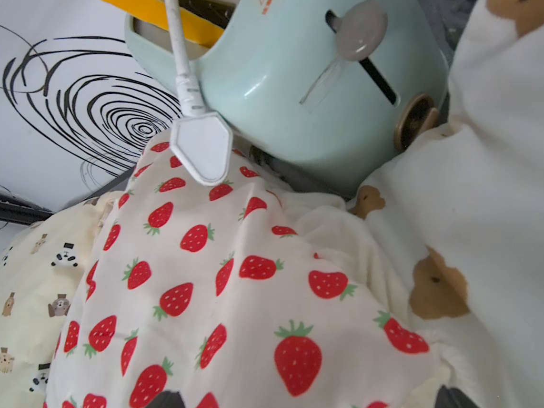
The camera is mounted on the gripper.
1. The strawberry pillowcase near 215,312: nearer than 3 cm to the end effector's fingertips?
nope
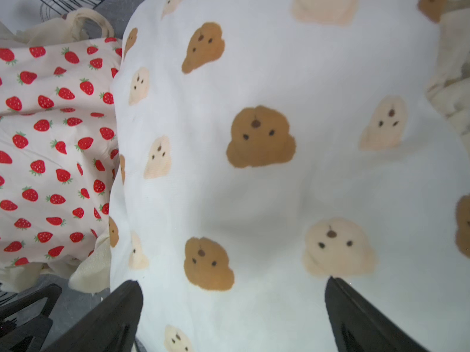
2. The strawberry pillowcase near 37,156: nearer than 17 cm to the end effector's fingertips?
nope
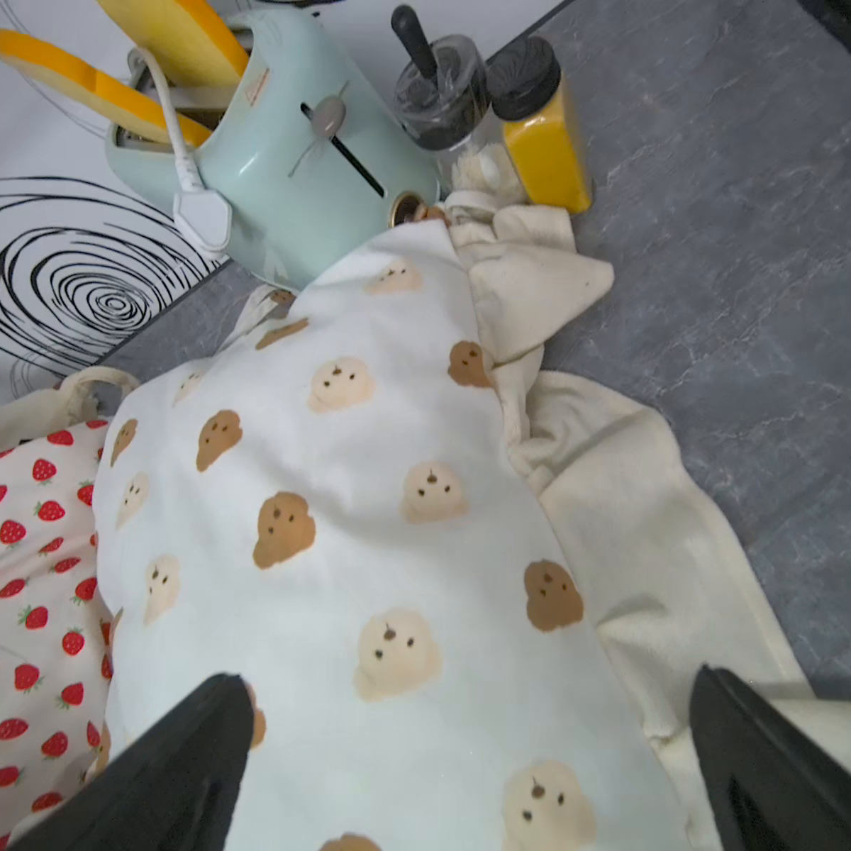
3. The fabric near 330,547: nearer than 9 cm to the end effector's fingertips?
nope
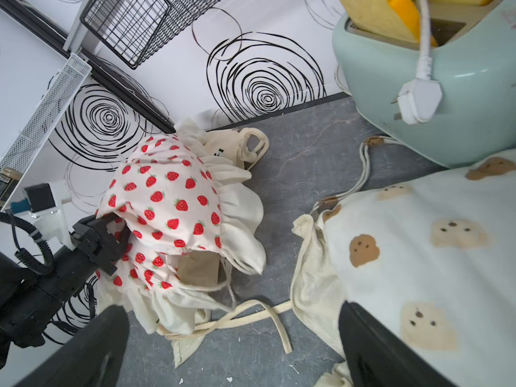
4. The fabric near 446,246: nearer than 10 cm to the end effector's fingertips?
nope
